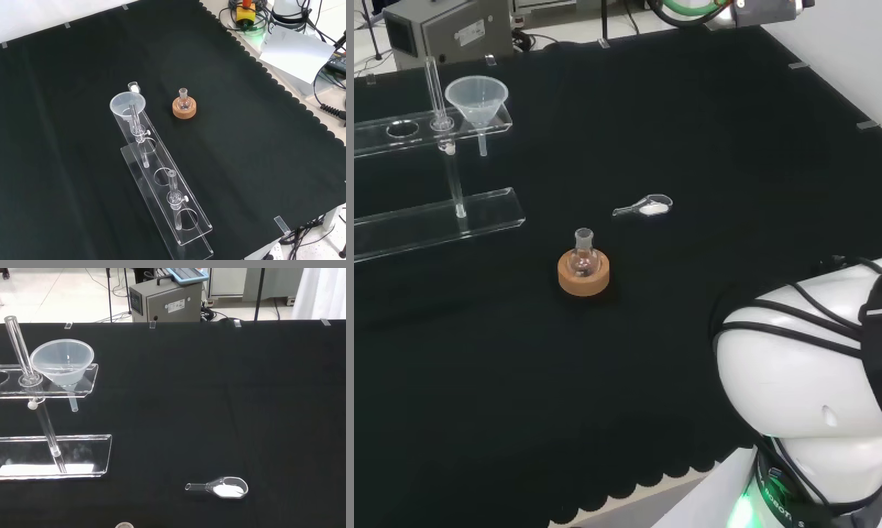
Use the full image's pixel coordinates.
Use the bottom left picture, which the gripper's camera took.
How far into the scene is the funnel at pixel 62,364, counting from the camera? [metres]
In camera coordinates, the funnel at pixel 62,364 has a depth of 0.520 m.
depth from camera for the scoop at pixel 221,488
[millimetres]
The scoop at pixel 221,488 has a depth from the camera of 575 mm.
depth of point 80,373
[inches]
Looking through the camera, point 80,373 is about 19.4 in away.
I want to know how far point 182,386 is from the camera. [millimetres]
The depth of point 182,386 is 807 mm.
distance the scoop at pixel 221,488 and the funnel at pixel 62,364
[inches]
Straight-line distance, the scoop at pixel 221,488 to the funnel at pixel 62,364: 13.3 in.
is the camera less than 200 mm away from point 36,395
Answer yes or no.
no
